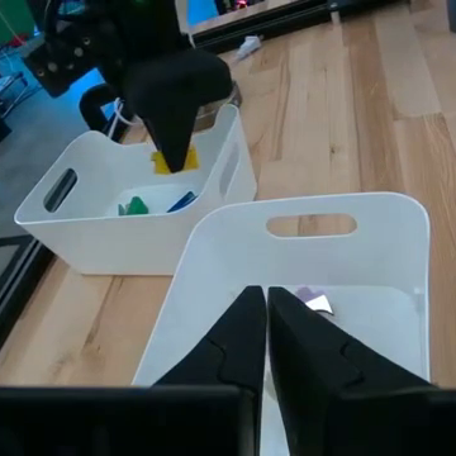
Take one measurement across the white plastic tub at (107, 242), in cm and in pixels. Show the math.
True size ≈ 20.7 cm
Opposite edges: (19, 225), (254, 178)
Size in pixels = √((254 - 19)² + (225 - 178)²) = 240 px
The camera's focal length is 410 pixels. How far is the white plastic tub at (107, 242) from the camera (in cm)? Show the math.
Depth = focal length · true size / size in pixels = 410 · 20.7 / 240 = 35.4 cm
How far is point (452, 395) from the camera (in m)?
0.04
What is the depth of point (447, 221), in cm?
29.8
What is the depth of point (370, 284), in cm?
28.1
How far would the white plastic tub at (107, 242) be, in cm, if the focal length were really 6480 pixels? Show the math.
Depth = focal length · true size / size in pixels = 6480 · 20.7 / 240 = 558.9 cm
